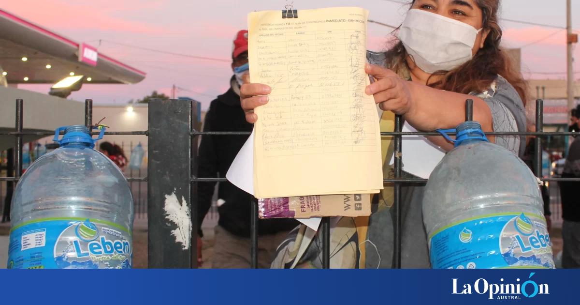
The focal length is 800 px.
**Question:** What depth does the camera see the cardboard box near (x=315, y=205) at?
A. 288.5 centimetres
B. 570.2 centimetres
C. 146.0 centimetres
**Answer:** C

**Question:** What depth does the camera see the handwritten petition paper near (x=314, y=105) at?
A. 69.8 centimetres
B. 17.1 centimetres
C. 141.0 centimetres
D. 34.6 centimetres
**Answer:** C

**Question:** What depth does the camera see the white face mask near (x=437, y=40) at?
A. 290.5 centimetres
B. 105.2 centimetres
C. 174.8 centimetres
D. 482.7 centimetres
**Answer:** C

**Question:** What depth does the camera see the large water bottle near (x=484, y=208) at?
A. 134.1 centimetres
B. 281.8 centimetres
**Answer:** A

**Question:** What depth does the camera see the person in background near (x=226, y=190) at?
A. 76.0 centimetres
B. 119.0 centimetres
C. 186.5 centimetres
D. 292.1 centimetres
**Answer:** D

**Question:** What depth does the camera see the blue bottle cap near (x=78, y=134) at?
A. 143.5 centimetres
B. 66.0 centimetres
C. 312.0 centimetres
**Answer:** A

